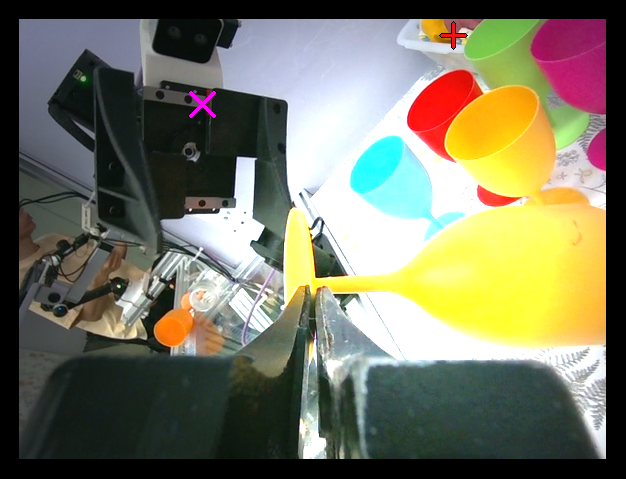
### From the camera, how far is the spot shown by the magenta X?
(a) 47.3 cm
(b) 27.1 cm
(b)

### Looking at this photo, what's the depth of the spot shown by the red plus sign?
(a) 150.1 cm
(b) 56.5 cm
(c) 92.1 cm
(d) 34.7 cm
(b)

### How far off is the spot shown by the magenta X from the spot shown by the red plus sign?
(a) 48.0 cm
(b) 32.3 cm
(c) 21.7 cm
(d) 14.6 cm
(a)

